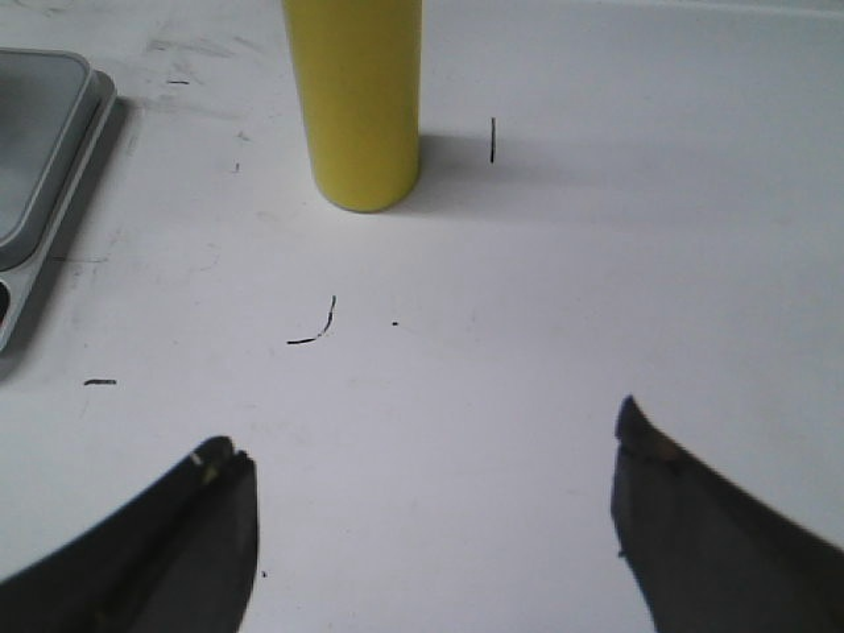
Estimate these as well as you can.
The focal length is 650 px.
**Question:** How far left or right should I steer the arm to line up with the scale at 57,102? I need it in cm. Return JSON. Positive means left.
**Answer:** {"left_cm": 20.7}

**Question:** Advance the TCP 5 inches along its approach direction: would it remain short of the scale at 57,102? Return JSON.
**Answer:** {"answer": true}

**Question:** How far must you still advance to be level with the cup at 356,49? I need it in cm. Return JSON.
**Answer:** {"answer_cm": 20.0}

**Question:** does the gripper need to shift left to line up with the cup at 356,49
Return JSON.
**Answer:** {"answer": true}

